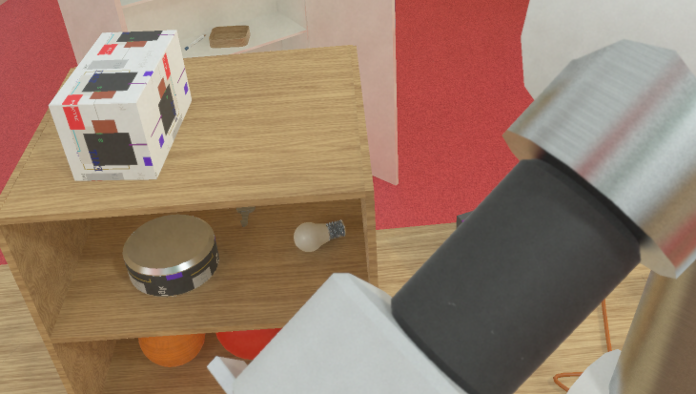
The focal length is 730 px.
Straight-line distance, the can near (171, 255) to point (193, 246): 0.02 m.
In this image, the depth of the box near (123, 106) is roughly 0.53 m.
Of the can near (171, 255) and point (449, 163), the one sitting further away is point (449, 163).
Judging by eye, point (309, 76) is 0.70 m from the camera.
From the viewpoint of this photo, the bulb near (317, 234) is 0.68 m away.
In the depth comparison of point (197, 391) and point (318, 182), the closer one is point (318, 182).
The distance from the camera to point (193, 246) is 0.66 m.
